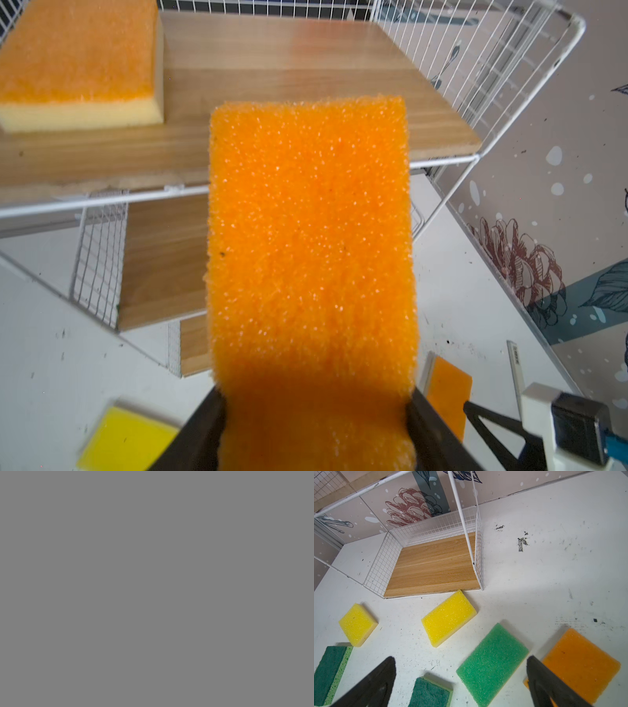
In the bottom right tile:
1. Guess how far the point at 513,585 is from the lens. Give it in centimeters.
31.1 centimetres
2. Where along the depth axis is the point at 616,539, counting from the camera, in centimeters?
30.7 centimetres
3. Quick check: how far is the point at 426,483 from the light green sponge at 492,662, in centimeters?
57.4 centimetres
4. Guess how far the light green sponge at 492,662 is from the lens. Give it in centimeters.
23.3 centimetres
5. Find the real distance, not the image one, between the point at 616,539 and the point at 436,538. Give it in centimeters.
46.4 centimetres
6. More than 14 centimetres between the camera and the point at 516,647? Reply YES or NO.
YES
